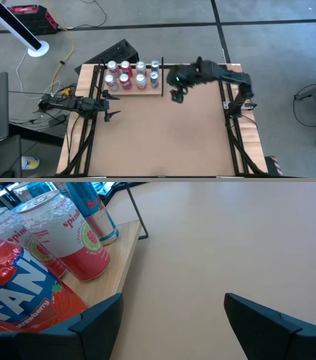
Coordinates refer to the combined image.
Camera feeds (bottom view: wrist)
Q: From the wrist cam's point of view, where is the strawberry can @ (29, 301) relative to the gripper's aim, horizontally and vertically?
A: 12.8 cm to the left; 1.7 cm down
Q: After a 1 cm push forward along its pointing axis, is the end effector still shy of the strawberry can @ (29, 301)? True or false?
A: True
